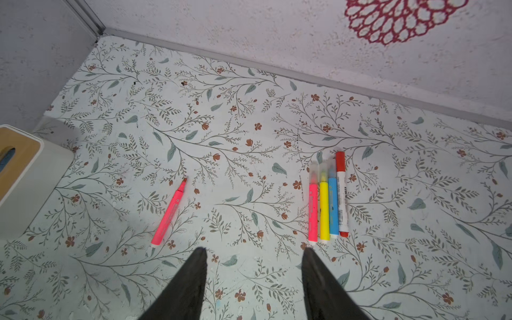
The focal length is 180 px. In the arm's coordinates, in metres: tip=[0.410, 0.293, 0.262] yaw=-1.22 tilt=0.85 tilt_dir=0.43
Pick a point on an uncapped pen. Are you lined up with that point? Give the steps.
Uncapped pen: at (168, 213)
Where the gripper would land if it went straight down: (264, 239)
Error right in the picture ≈ -0.173 m
Error up in the picture ≈ 0.042 m
Picture right, in the arm's axes = (cos(yaw), sin(yaw)) = (cos(-1.22), sin(-1.22)) = (0.344, -0.939)
Picture up, in the arm's axes = (-sin(yaw), cos(yaw)) = (0.939, 0.344)
Move = error right × picture right + error up × picture up = -0.173 × (0.344, -0.939) + 0.042 × (0.939, 0.344) = (-0.020, 0.177) m
Target = tip + move = (0.410, 0.293) + (-0.020, 0.177) = (0.390, 0.470) m
Length of the move = √((-0.020)² + 0.177²) = 0.178 m
Lined up (within 0.02 m)? 0.178 ≥ 0.02, so no
